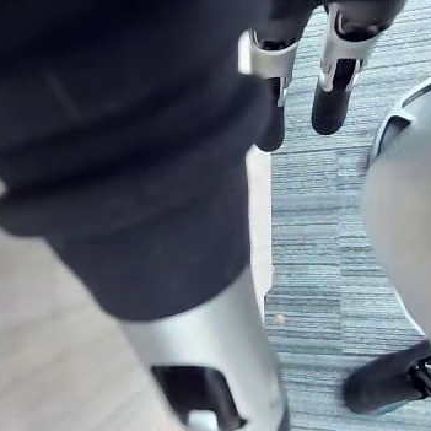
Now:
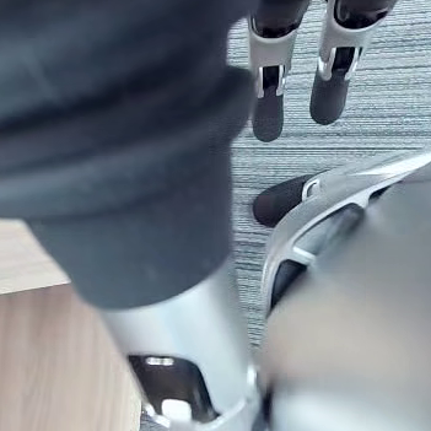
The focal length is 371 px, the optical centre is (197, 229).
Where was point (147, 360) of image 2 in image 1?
on the gripper
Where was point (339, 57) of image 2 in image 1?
on the gripper
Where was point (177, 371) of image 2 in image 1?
on the gripper
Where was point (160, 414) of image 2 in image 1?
on the gripper
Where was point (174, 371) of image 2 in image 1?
on the gripper
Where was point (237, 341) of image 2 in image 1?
on the gripper
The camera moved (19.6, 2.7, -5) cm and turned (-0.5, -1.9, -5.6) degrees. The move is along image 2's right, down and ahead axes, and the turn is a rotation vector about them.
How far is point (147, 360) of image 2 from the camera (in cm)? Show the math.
In image 1: it moves with the camera, so can't triangulate
Estimated depth ~ 6.7 cm
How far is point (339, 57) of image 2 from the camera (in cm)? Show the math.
In image 1: it moves with the camera, so can't triangulate
Estimated depth ~ 15.1 cm
